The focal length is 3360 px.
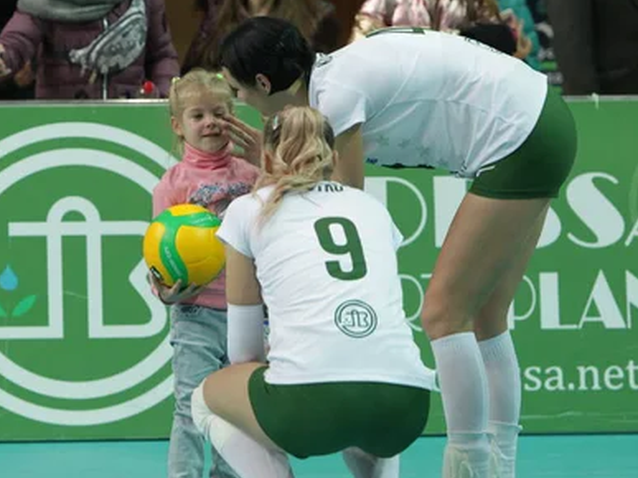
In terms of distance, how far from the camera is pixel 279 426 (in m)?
8.48

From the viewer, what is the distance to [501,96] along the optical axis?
9.16 metres

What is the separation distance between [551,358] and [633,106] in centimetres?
104

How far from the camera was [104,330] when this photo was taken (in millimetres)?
12884

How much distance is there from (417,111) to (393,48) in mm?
189

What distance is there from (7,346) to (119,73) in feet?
5.24

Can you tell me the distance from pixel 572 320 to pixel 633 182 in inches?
23.3

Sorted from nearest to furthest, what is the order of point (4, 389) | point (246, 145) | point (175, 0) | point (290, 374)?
point (290, 374) < point (246, 145) < point (4, 389) < point (175, 0)

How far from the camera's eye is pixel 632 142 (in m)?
13.1

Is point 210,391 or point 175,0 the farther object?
point 175,0

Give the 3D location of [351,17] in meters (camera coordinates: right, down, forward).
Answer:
(0.23, -1.55, 23.52)

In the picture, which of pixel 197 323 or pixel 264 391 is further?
pixel 197 323

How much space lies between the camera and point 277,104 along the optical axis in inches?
360

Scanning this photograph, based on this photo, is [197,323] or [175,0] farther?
[175,0]

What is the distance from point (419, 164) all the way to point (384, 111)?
504 mm

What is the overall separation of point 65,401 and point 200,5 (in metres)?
2.78

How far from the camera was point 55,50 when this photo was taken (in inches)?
544

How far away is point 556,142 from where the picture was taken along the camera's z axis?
9.25 meters

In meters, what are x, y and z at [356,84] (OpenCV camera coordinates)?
(0.10, -0.41, 8.91)

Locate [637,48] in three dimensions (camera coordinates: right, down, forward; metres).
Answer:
(1.39, -0.83, 14.66)

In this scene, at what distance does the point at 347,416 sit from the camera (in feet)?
27.3

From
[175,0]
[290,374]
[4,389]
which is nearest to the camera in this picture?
[290,374]

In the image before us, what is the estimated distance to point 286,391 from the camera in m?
8.44
